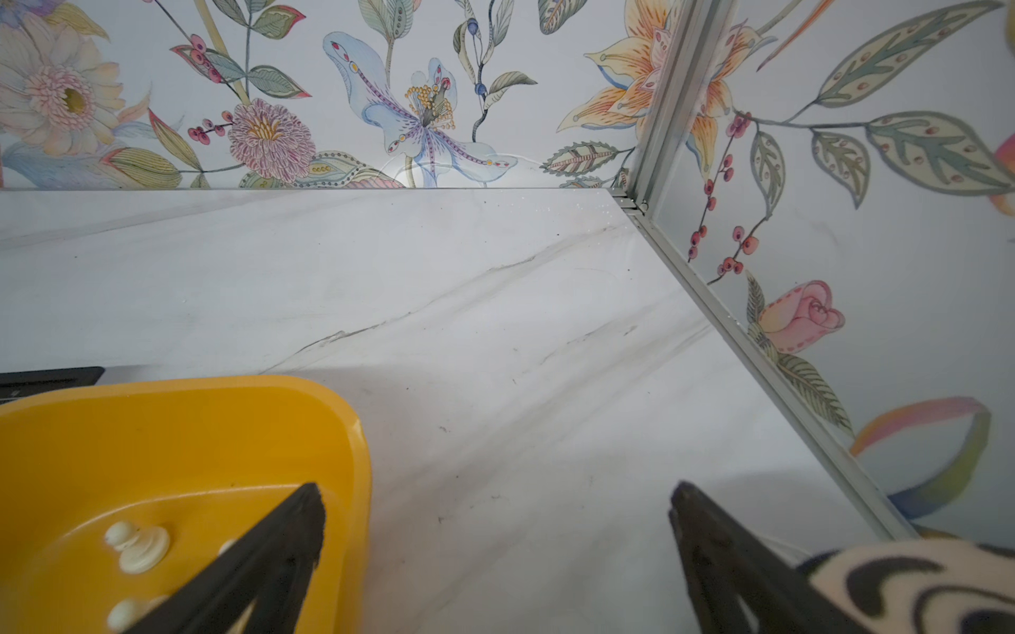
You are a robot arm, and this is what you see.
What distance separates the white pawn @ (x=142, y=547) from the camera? It's about 14.7 centimetres away.
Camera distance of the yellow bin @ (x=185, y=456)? Close to 15.7 centimetres.
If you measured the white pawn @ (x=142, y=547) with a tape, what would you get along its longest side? Around 2.0 centimetres long.
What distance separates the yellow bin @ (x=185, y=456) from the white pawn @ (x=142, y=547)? About 3.4 centimetres.
